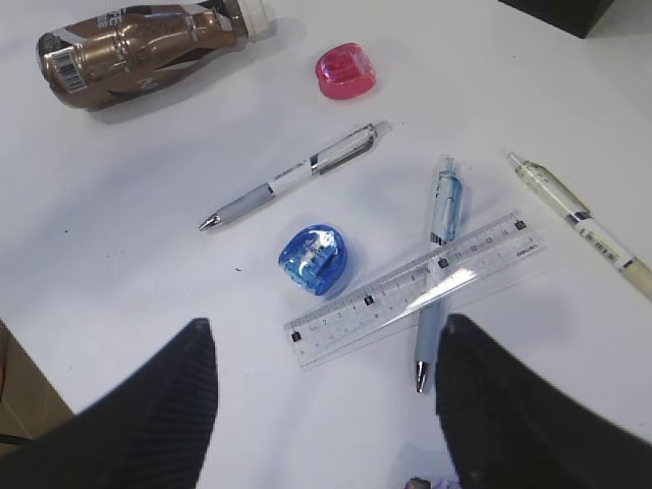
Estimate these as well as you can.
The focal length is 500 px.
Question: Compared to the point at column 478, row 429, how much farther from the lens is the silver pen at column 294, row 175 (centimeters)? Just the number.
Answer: 24.9

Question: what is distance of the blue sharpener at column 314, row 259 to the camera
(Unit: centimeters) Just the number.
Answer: 30.6

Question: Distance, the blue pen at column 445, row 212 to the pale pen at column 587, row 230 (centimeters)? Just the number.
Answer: 8.2

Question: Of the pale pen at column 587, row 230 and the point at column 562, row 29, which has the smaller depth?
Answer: pale pen at column 587, row 230

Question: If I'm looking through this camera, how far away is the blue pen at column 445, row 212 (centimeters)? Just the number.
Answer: 31.5

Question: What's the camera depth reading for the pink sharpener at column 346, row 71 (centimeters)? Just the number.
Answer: 36.2

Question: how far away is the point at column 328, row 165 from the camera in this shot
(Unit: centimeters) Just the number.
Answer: 34.5

